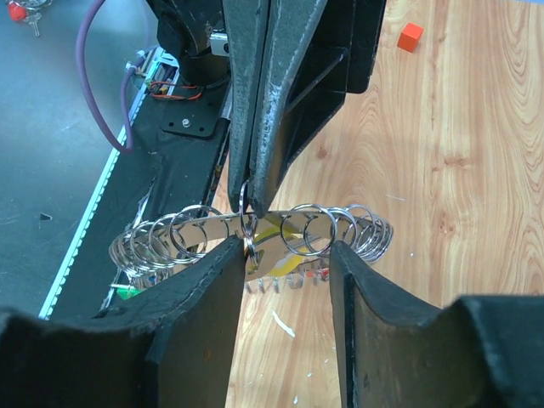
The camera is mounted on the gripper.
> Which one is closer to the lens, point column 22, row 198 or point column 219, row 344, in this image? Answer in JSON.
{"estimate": "point column 219, row 344"}
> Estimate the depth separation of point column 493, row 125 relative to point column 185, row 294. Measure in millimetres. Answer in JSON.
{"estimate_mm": 368}
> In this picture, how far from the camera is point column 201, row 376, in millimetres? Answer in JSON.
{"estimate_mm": 86}
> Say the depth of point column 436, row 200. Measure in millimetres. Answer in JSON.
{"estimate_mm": 423}
